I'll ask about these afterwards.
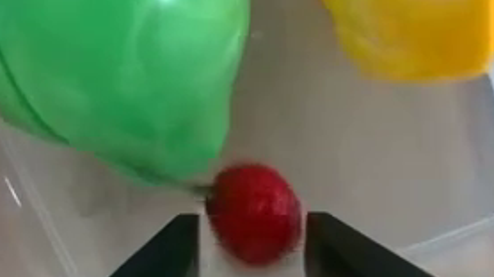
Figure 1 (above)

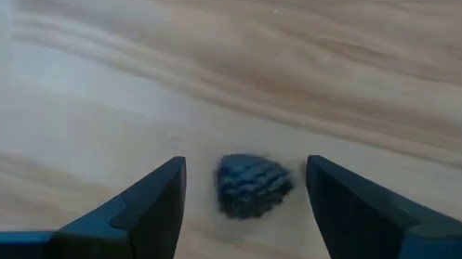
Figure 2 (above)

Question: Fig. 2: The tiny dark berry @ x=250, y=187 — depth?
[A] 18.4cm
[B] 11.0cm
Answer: B

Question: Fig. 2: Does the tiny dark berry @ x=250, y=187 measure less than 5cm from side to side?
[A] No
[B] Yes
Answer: B

